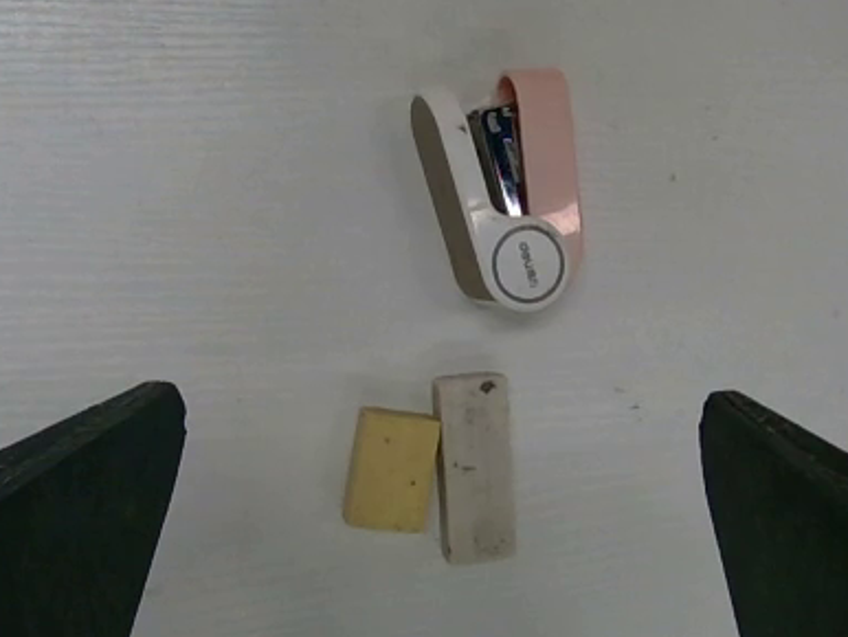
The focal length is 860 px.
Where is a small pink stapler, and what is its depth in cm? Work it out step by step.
Position in the image: (499, 159)
Endpoints: (488, 101), (538, 308)
Size in the image = √((538 − 488)² + (308 − 101)²) = 213 px
Real size ≈ 5.7 cm
Depth = focal length × real size / size in the image = 860 × 5.7 / 213 = 23.0 cm
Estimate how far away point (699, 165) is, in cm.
27.3
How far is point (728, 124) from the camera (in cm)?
27.6
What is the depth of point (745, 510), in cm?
12.5
